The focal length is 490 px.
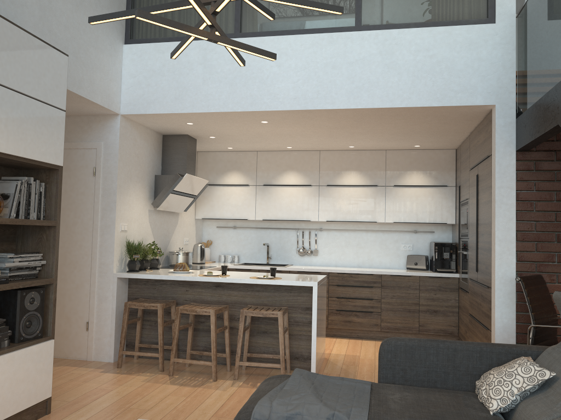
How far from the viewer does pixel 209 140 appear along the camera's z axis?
5996mm

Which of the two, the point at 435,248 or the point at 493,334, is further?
the point at 435,248

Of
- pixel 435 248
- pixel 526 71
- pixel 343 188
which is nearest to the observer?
pixel 526 71

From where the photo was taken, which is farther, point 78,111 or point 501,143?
point 78,111

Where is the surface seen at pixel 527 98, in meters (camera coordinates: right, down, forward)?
(1.98, -0.89, 3.89)

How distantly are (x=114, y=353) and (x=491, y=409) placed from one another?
349 cm

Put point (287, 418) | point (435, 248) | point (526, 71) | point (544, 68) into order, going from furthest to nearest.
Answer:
point (435, 248) > point (526, 71) > point (544, 68) > point (287, 418)

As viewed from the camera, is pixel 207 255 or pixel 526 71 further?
pixel 207 255

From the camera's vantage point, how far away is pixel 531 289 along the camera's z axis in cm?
363

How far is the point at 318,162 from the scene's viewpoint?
6.46 m

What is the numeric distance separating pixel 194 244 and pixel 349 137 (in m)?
2.46

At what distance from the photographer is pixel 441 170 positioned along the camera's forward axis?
6.14 metres

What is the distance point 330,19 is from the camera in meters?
4.46

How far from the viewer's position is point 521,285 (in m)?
3.59

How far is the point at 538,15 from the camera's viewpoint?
11.9ft

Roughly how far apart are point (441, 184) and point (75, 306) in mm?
4457

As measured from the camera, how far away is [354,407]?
2356 mm

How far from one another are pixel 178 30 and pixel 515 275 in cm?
341

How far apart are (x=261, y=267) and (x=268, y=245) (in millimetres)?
539

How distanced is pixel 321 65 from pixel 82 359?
11.8 ft

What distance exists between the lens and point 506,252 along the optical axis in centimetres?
400

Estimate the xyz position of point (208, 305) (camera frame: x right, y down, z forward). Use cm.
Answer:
(-66, 88, 445)

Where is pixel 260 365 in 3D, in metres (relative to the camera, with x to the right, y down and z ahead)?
(-0.17, 1.33, 4.15)
